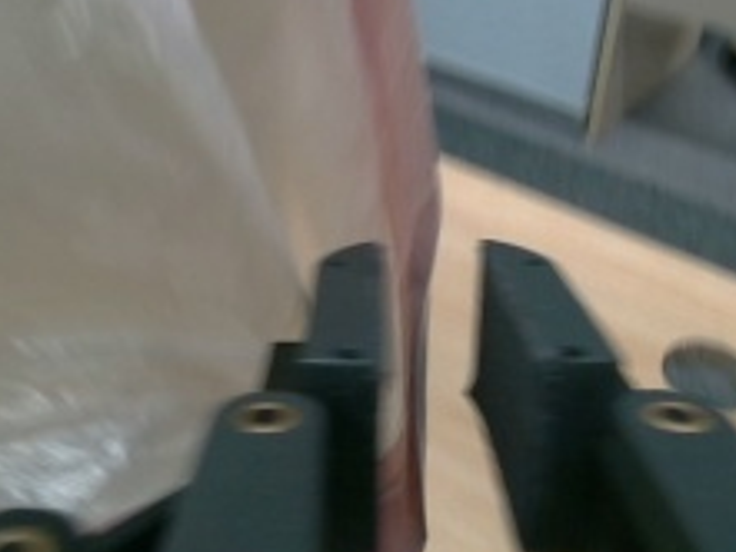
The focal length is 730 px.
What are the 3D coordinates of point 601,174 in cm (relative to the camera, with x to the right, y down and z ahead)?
(50.9, -22.3, 157.3)

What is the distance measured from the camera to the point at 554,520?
0.080m

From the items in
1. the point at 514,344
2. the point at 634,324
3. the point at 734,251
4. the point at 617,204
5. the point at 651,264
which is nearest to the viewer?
the point at 514,344

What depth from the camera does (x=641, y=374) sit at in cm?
38.4

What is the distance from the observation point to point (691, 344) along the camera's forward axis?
397 mm

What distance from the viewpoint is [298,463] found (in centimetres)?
6.5

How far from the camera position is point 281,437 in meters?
0.069

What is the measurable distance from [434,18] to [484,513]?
5.325 ft

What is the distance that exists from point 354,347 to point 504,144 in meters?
1.647

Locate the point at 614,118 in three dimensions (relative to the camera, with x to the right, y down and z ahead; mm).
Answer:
(582, -375, 1696)

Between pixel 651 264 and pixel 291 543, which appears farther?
pixel 651 264

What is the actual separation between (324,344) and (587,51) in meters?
1.617

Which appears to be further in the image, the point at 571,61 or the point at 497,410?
the point at 571,61

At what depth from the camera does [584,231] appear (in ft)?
1.555

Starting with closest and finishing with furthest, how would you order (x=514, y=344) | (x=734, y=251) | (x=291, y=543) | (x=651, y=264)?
(x=291, y=543) < (x=514, y=344) < (x=651, y=264) < (x=734, y=251)

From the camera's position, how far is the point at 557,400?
0.076m

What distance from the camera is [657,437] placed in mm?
65

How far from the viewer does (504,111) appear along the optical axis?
5.792ft

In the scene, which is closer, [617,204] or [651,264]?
[651,264]

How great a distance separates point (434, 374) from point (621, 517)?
1.059ft

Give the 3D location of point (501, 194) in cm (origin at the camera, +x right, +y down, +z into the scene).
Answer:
(9.4, -5.8, 50.8)

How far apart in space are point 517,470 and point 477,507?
10.27 inches
